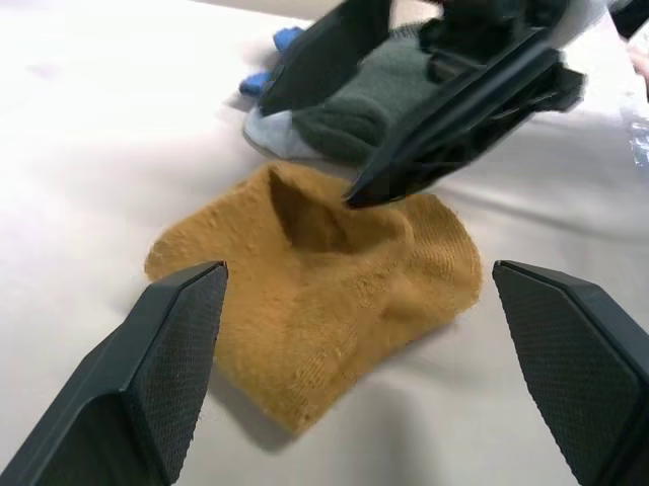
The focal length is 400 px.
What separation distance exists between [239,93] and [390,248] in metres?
0.175

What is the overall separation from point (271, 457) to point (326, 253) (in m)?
0.072

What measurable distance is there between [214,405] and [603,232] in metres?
0.180

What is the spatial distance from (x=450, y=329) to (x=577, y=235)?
3.43 inches

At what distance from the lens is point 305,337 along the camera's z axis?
122mm

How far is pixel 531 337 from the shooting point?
0.084 m

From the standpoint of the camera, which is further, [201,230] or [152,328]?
[201,230]

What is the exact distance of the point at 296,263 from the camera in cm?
15.1

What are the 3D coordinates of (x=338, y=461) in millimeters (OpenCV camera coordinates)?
(3, 61, 110)

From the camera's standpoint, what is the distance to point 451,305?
0.136 meters

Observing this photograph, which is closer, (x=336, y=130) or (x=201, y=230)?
(x=201, y=230)

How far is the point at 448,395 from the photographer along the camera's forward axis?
0.125 m

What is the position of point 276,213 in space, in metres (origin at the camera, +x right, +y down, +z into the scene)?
(-0.019, -0.013, 0.157)

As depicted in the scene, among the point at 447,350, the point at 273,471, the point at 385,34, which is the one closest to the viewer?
the point at 273,471

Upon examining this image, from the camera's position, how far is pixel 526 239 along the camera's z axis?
6.89 inches

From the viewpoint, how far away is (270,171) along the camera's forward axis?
0.157 metres

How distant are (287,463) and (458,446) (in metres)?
0.050

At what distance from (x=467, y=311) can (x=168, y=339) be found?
0.362 ft

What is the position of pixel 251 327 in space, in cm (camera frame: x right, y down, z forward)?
(-2.3, 2.6, 12.5)

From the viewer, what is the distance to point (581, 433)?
0.067m

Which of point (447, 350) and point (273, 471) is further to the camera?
point (447, 350)

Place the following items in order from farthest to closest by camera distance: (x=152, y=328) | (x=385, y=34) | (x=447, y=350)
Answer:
(x=385, y=34) > (x=447, y=350) > (x=152, y=328)

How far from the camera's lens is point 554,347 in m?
0.076
